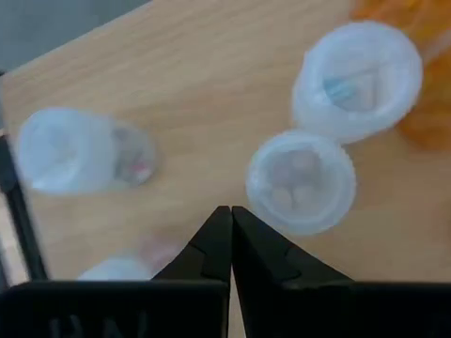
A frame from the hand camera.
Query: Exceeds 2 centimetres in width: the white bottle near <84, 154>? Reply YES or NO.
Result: YES
